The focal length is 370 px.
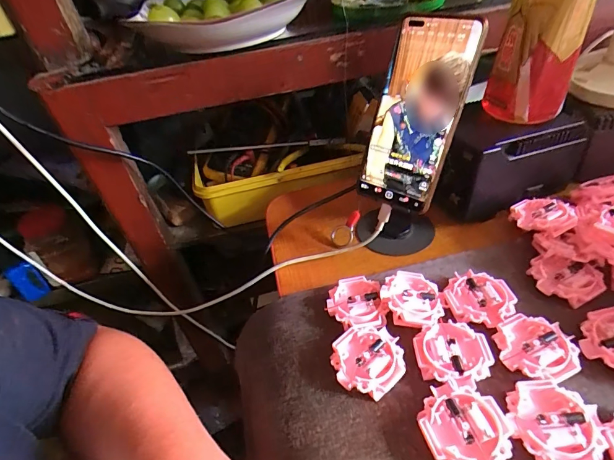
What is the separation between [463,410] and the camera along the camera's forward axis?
241mm

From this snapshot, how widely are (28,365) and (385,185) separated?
12.56 inches

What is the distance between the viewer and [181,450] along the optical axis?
8.67 inches

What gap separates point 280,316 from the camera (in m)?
0.336

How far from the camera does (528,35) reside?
33.7cm

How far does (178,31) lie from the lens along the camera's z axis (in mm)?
345

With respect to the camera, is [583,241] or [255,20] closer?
[583,241]

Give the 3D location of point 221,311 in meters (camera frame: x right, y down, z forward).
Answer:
(-0.157, 0.150, 0.677)

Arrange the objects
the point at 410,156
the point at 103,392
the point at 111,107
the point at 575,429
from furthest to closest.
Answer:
the point at 111,107 > the point at 410,156 > the point at 103,392 > the point at 575,429

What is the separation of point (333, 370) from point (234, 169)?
34.5 centimetres

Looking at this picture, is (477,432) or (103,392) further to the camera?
(103,392)

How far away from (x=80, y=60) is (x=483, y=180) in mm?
420

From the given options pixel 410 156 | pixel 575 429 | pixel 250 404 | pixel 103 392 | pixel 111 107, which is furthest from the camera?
pixel 111 107

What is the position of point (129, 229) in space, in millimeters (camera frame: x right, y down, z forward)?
(-230, -1, 477)

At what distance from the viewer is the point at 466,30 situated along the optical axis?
303 mm

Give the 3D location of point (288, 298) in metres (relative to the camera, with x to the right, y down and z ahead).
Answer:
(-0.017, 0.065, 0.347)

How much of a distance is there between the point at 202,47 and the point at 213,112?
177mm

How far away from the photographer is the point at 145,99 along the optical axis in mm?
391

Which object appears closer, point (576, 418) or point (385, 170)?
point (576, 418)

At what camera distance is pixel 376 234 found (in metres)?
0.372

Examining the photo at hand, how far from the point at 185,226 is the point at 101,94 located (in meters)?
0.223

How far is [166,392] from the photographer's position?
276 millimetres

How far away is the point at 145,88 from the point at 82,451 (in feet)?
1.086
